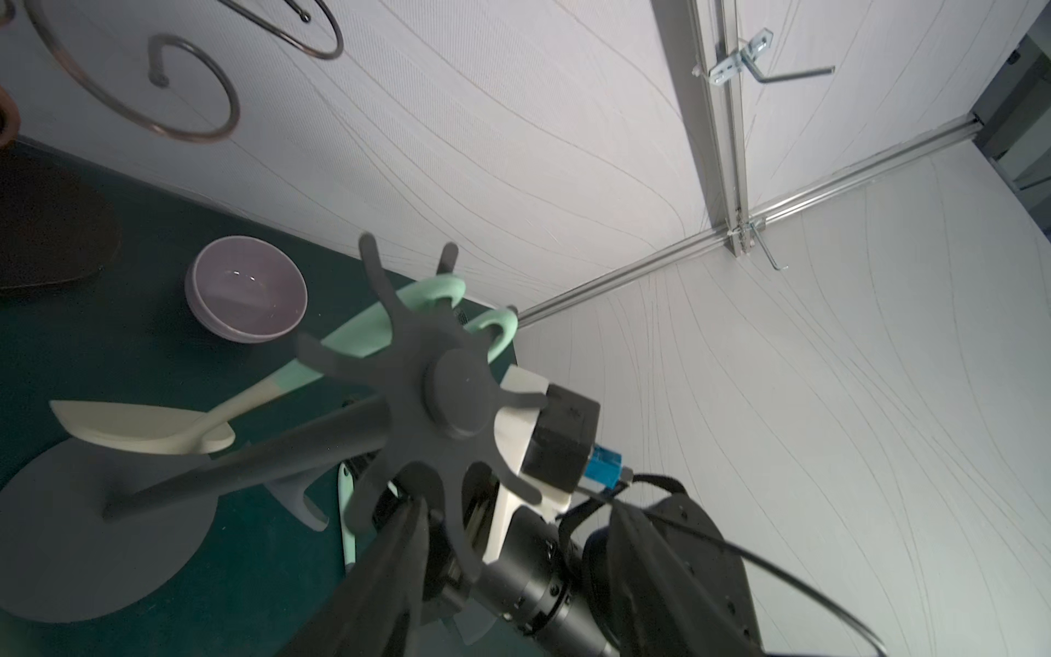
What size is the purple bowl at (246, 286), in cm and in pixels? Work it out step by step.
Physical span ≈ 11.5 cm
Opposite edges: (220, 335), (273, 246)
Span in the image = √((273 − 220)² + (335 − 246)²) = 104 px
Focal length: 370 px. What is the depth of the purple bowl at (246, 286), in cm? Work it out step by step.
Distance = focal length × physical span / span in the image = 370 × 11.5 / 104 = 40.9 cm
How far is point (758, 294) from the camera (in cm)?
74.9
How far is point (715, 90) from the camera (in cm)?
38.4
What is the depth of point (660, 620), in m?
0.063
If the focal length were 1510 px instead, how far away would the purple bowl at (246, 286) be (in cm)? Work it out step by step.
Distance = focal length × physical span / span in the image = 1510 × 11.5 / 104 = 167.0 cm
